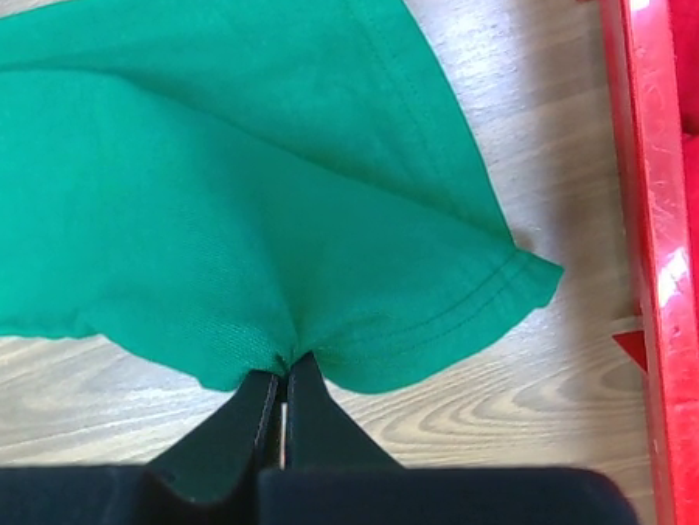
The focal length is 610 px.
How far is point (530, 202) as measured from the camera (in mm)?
278

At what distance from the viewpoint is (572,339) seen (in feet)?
0.95

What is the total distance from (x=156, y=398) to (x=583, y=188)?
9.13 inches

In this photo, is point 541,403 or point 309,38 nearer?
point 309,38

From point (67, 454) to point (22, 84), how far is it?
19.5 cm

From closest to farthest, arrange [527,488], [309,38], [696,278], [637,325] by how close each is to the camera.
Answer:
[527,488]
[696,278]
[309,38]
[637,325]

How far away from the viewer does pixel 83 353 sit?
30.9 cm

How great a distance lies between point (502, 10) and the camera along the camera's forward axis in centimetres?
26.1

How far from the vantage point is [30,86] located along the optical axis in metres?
0.27

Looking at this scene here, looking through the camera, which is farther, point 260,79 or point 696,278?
point 260,79

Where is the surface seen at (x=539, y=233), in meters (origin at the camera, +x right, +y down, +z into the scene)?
(0.085, -0.013, 0.281)

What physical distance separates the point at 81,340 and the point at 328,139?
16.5 centimetres

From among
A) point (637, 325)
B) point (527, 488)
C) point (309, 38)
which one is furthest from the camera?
point (637, 325)

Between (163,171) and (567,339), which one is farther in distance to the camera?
(567,339)

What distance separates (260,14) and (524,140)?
0.13m

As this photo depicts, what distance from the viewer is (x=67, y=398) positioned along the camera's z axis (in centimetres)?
31.6

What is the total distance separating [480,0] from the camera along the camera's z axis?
0.854 feet

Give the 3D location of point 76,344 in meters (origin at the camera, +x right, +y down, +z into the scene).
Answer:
(-0.142, 0.043, 0.308)

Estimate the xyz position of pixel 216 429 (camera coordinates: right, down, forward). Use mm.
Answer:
(-21, 26, 93)

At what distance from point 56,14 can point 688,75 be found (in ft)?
0.88

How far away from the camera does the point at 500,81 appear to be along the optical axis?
0.27 meters

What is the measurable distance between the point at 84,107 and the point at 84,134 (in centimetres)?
1.2

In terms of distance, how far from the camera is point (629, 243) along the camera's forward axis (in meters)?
0.27
